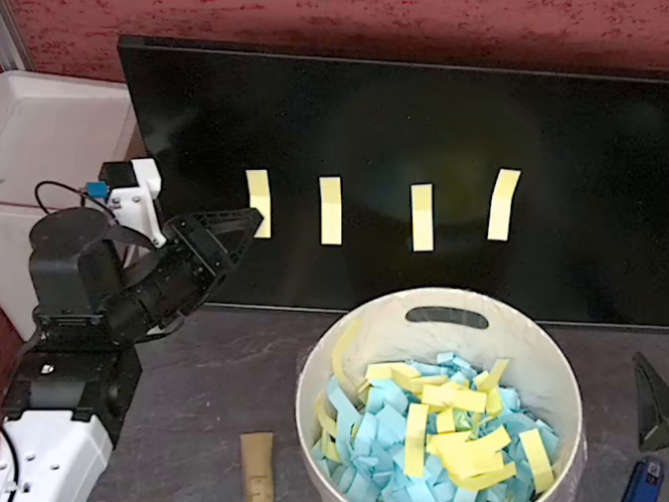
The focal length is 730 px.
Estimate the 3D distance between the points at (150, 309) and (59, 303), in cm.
8.5
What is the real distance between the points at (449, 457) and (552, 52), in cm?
61.1
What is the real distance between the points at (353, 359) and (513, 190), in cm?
24.3
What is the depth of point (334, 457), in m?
0.747
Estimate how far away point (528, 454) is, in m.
0.723
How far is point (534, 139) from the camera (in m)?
0.911
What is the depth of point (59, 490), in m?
0.476
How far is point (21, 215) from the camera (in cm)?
87.1
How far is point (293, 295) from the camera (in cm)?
110.1
